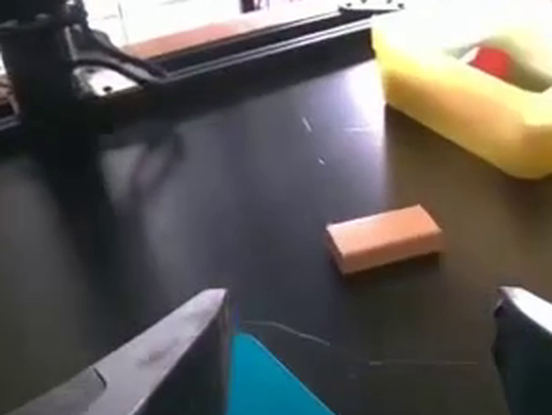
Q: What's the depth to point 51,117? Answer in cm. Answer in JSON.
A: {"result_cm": 50.8}
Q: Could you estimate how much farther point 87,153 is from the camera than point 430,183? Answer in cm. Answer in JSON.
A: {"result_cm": 7.4}
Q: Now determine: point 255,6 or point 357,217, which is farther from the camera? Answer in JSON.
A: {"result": "point 255,6"}
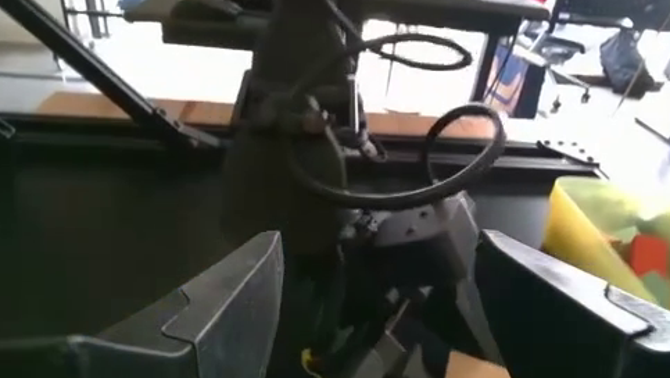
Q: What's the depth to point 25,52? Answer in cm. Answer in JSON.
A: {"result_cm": 300.8}
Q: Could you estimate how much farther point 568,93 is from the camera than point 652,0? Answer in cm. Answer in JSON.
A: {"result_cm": 129.2}
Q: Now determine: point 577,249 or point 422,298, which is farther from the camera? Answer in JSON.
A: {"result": "point 577,249"}
